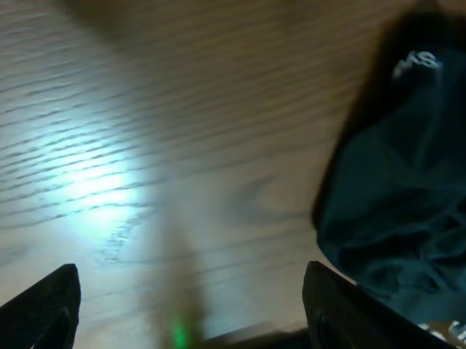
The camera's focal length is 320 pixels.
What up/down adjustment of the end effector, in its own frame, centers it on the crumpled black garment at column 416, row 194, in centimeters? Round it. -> 4 centimeters down
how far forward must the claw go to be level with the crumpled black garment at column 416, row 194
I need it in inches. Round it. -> 5 inches
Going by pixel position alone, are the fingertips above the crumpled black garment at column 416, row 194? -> no
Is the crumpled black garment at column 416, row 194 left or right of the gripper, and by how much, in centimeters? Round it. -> 16 centimeters right
